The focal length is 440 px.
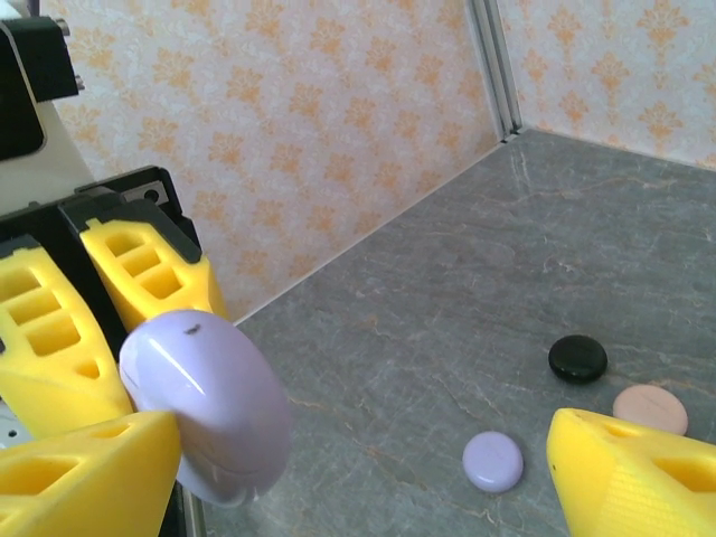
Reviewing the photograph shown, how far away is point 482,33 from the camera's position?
0.733 meters

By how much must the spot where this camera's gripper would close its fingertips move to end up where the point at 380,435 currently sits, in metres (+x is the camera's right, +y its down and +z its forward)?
(0.018, 0.138, 0.349)

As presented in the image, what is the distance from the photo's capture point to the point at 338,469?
0.435 meters

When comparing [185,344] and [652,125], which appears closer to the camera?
[185,344]

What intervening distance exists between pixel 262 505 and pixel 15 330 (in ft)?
1.320

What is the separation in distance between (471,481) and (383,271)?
32.9cm

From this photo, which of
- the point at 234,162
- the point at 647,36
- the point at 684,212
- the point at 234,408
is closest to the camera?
the point at 234,408

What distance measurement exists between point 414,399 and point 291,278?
0.406m

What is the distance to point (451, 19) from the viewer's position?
2.358 feet

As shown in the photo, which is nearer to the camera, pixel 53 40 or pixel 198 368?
pixel 198 368

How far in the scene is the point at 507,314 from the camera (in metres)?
0.489

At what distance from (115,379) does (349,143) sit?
67.7 centimetres

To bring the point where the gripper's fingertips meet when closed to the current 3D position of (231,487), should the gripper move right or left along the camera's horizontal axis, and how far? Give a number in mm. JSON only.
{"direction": "left", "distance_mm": 29}

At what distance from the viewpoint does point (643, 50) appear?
0.540m

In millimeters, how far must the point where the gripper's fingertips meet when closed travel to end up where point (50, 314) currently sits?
88

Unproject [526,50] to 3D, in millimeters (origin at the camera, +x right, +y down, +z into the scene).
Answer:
(268, -350, 711)

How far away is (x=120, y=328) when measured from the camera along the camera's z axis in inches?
6.35

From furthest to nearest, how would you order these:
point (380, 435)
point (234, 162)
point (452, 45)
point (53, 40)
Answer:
point (452, 45) → point (234, 162) → point (380, 435) → point (53, 40)

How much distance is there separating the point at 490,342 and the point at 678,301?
181 mm

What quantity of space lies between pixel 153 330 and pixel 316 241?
0.698 m

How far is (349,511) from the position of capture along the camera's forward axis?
39.8 centimetres

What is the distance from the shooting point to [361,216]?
80.8 centimetres

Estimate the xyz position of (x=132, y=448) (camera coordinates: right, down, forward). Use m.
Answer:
(-0.040, 0.032, 0.075)

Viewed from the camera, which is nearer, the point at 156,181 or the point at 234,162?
the point at 156,181

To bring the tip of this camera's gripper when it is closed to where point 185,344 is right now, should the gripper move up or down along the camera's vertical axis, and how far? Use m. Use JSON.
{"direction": "up", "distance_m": 0.019}

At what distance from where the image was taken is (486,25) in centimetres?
72.2

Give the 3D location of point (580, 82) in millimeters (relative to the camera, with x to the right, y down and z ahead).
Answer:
(327, -274, 651)
